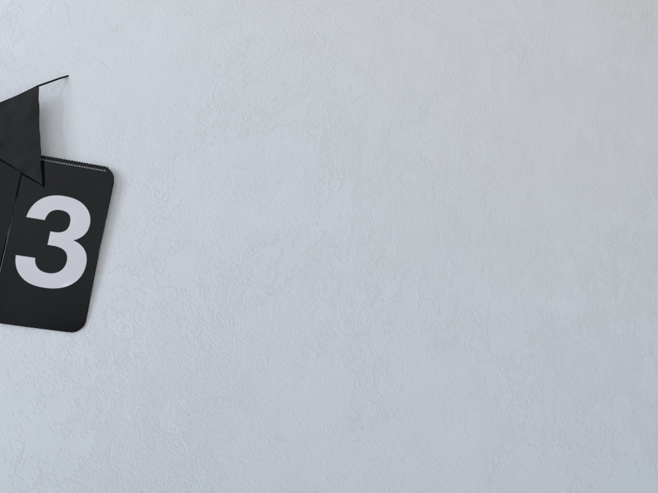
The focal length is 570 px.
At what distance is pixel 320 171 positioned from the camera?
3.74ft

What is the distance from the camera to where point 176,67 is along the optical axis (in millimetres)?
1111

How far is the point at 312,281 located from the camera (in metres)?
1.10

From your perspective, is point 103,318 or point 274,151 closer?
point 103,318

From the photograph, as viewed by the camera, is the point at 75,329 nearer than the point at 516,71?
Yes

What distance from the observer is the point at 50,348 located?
38.7 inches

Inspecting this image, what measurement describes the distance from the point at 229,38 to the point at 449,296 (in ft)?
2.24

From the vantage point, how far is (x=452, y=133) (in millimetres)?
1219

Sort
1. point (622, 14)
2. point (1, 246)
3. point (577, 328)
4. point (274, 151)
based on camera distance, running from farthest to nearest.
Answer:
1. point (622, 14)
2. point (577, 328)
3. point (274, 151)
4. point (1, 246)

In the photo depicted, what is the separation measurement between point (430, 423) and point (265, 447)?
322 mm

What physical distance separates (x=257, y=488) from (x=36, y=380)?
16.7 inches

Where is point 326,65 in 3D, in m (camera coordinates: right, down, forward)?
(-0.01, -0.39, 1.18)

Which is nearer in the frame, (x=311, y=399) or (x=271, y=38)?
(x=311, y=399)

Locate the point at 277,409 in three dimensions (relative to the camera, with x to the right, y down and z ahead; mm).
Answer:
(-94, 293, 1050)

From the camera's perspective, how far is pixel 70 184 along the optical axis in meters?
1.02

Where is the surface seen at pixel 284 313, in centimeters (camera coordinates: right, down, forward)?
(-8, 12, 108)

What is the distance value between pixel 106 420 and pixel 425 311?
0.62 meters

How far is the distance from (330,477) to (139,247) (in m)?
0.55

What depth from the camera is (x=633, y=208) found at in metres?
1.29

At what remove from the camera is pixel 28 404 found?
3.16 feet

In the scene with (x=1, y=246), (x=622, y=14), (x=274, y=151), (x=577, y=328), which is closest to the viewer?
(x=1, y=246)

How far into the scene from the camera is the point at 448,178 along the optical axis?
47.2 inches

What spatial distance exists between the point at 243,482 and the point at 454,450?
1.34 ft
